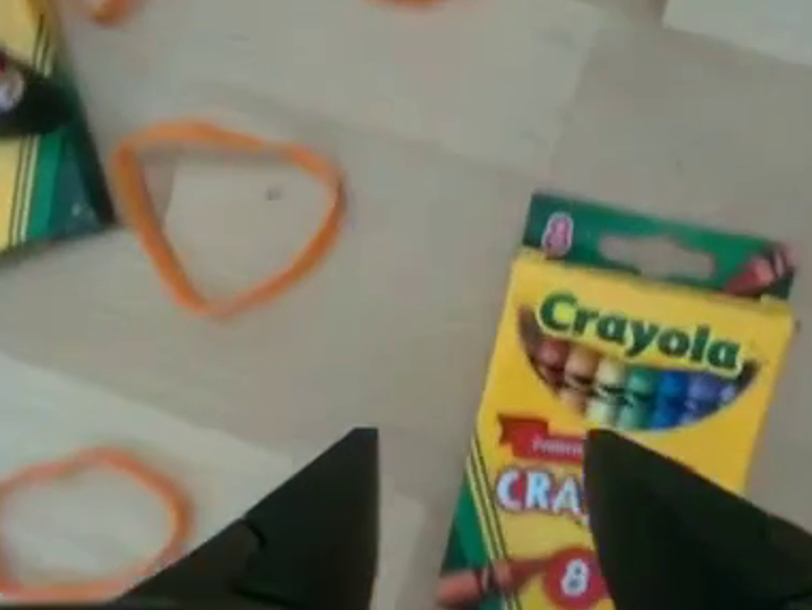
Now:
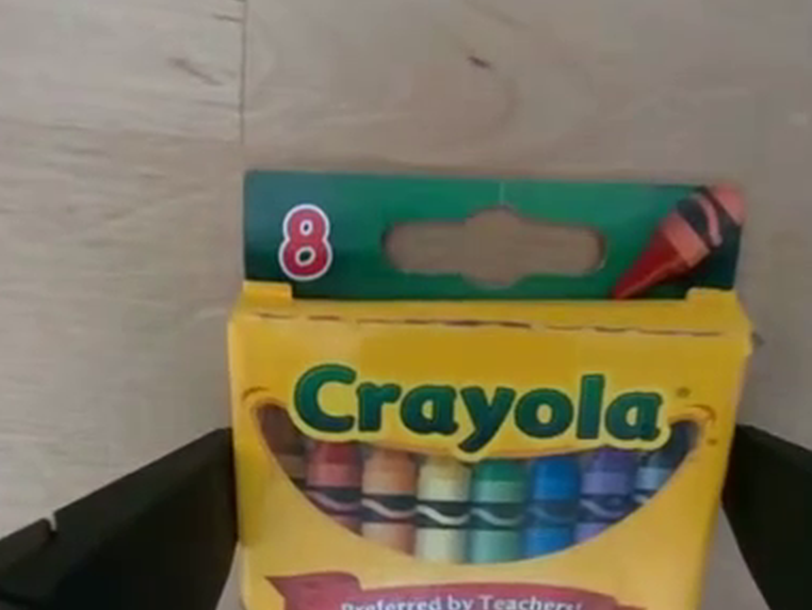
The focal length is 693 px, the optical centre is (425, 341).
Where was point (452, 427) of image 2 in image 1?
[622, 340]
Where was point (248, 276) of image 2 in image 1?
[524, 243]
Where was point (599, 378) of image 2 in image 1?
[707, 328]
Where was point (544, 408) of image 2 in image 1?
[674, 339]
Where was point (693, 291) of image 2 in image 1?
[764, 295]
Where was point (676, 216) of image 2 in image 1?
[759, 257]
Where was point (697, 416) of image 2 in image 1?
[758, 361]
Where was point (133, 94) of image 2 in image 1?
[496, 145]
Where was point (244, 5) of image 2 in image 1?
[567, 112]
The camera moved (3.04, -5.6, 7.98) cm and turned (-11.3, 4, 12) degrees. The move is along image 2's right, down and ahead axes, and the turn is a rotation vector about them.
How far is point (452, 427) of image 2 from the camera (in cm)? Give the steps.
Same point in image 1: (622, 340)
Lens distortion: small
With the camera's turn undone = (622, 340) rotated by (11.3, -4, -12) degrees = (556, 167)
Shift in y = 167 - 427 = -260 px
Pixels from centre = 167 - 341 = -174 px
Depth = (focal length * move down - pixels from centre * move ahead) / shift = (693 * (-5.6) - (-174) * 7.98) / (-260) = (-3880.8 - (-1388.52)) / (-260) = -2492.28 / (-260) = 9.6 cm
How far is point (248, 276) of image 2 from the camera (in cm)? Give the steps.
Same point in image 1: (524, 243)
Lens distortion: small
With the camera's turn undone = (524, 243) rotated by (11.3, -4, -12) degrees = (441, 85)
Shift in x = 441 - 248 = 193 px
Pixels from centre = 441 - 425 = 16 px
Depth = (focal length * move right - pixels from centre * move ahead) / shift = (693 * 3.04 - 16 * 7.98) / 193 = (2106.72 - 127.68) / 193 = 1979.04 / 193 = 10.3 cm
